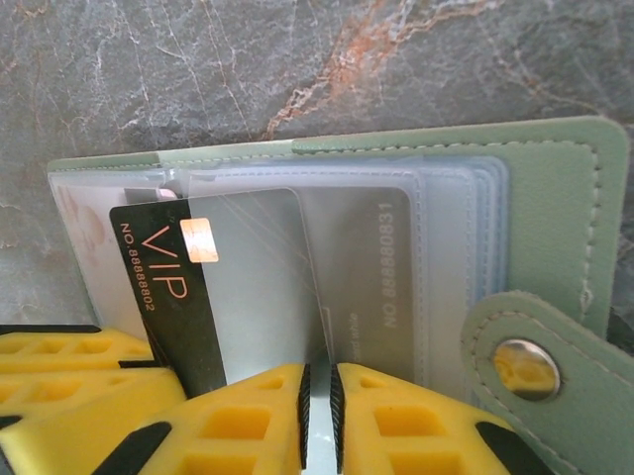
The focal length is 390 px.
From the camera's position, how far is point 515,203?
2.66 inches

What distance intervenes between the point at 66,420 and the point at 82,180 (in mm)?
64

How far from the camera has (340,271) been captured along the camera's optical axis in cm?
8.3

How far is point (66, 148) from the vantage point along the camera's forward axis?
0.132 meters

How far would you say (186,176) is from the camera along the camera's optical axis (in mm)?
91

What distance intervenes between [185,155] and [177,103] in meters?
0.014

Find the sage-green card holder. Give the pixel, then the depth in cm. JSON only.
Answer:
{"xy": [555, 199], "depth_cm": 6.5}

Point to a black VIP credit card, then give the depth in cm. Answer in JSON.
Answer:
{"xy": [163, 287], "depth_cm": 10.1}

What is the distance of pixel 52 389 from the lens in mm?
95

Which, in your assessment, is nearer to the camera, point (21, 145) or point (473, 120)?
point (473, 120)

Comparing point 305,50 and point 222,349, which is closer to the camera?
point 305,50

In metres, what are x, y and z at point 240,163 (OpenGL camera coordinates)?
(-0.019, 0.016, -0.089)

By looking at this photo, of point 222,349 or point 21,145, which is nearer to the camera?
point 222,349

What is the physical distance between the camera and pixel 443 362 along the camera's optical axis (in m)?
0.080

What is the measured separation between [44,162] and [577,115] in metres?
0.164

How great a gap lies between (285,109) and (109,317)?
0.096 m

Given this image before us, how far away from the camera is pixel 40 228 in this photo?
16.0 centimetres

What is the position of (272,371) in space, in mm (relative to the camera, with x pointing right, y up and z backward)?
(-10, -30, -83)

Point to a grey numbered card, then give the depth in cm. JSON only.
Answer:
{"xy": [381, 267], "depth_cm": 7.9}

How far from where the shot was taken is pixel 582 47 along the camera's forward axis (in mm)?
57
